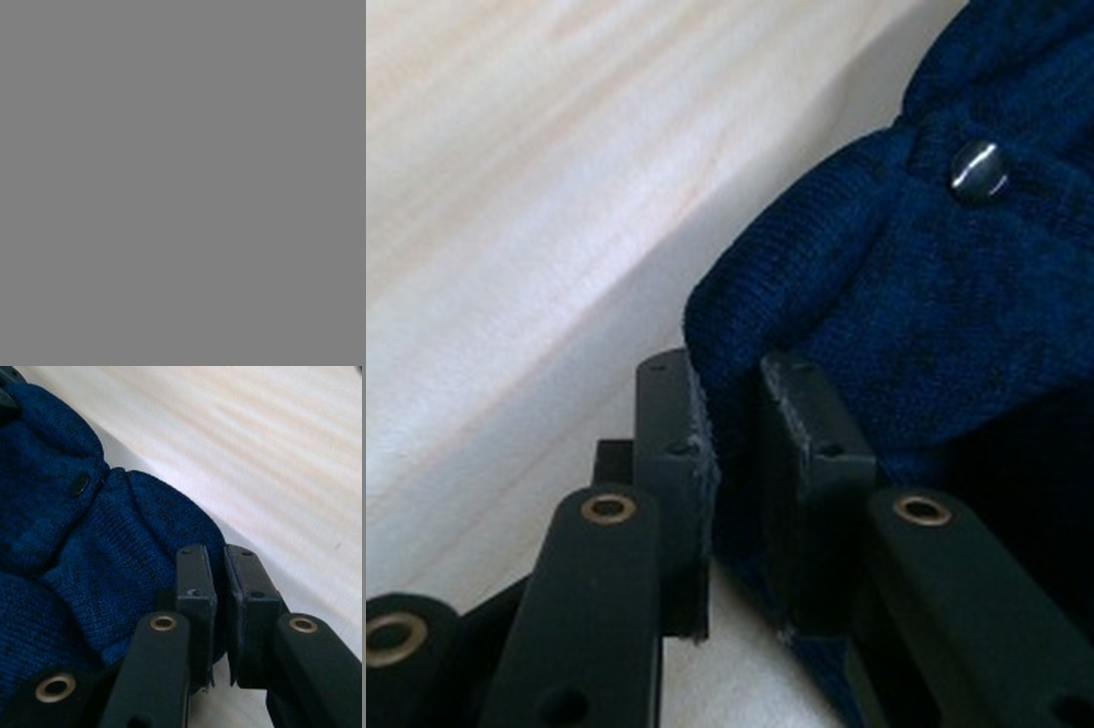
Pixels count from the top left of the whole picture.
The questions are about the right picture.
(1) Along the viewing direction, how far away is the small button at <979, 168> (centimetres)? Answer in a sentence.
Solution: The depth of the small button at <979, 168> is 11.8 cm.
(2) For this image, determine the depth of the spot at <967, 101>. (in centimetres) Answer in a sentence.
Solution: In this image, the depth of the spot at <967, 101> is roughly 13.1 cm.
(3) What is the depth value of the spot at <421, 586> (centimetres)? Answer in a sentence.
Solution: The spot at <421, 586> sits 11.5 cm from the camera.
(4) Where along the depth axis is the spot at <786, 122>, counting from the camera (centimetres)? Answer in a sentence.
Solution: The spot at <786, 122> sits 16.8 cm from the camera.
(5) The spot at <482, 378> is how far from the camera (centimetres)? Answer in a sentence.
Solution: The distance between the camera and the spot at <482, 378> comes out to 12.9 cm.
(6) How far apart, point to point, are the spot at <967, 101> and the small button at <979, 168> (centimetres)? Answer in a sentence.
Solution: The spot at <967, 101> and the small button at <979, 168> are 2.1 cm apart.
